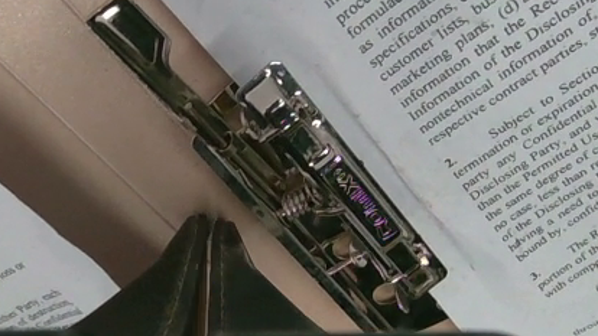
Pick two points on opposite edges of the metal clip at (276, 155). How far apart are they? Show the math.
Real size ≈ 2.8 cm
Opposite edges: (235, 191), (323, 116)
Size in pixels = √((323 - 235)² + (191 - 116)²) = 116 px
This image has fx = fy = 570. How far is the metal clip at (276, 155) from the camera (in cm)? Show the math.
Depth = focal length · real size / size in pixels = 570 · 2.8 / 116 = 13.8 cm
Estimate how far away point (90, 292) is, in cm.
16.1
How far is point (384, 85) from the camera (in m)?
0.13
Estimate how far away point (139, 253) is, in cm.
15.5
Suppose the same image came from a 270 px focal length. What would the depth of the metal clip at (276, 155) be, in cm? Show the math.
Depth = focal length · real size / size in pixels = 270 · 2.8 / 116 = 6.5 cm
